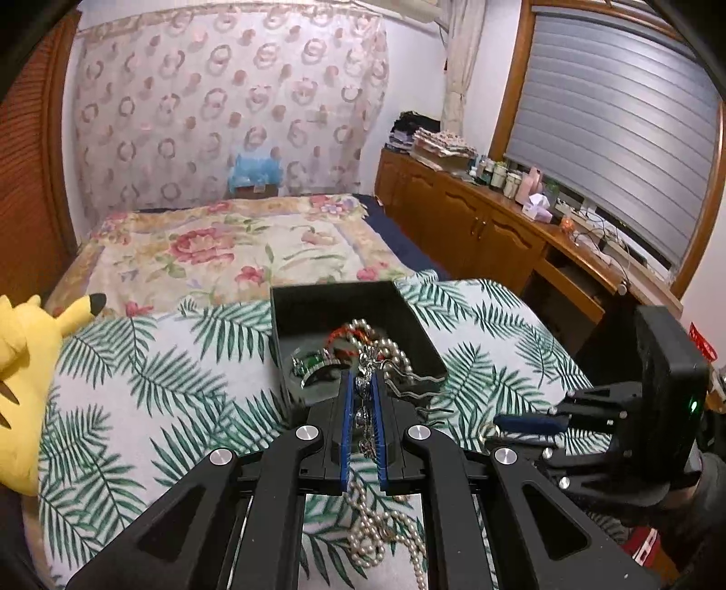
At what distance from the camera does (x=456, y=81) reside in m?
1.45

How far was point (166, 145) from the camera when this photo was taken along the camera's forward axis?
1.26 metres

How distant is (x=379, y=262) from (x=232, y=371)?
805mm

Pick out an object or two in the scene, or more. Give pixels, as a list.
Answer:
- pearl necklace [386,536]
- silver hair comb [365,381]

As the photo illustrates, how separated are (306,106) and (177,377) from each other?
2000 millimetres

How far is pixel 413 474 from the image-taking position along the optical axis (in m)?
0.07

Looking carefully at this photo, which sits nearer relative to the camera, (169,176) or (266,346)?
(266,346)

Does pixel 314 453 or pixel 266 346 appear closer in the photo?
pixel 314 453

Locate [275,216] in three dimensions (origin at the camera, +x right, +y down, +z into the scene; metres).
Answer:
(-0.388, -0.411, 1.149)

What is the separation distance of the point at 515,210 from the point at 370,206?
75.7 cm

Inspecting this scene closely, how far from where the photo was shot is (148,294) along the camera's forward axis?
2.102 feet

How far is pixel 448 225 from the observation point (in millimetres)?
1557

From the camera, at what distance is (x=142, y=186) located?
1.33 meters

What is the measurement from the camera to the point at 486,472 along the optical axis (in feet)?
0.21

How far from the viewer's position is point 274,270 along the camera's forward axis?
84.7 cm

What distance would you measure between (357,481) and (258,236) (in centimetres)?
100.3

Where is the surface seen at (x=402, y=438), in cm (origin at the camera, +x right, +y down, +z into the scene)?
(1.2, 3.9, 7.8)

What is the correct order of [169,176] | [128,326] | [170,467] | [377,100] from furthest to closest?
[377,100] → [169,176] → [128,326] → [170,467]
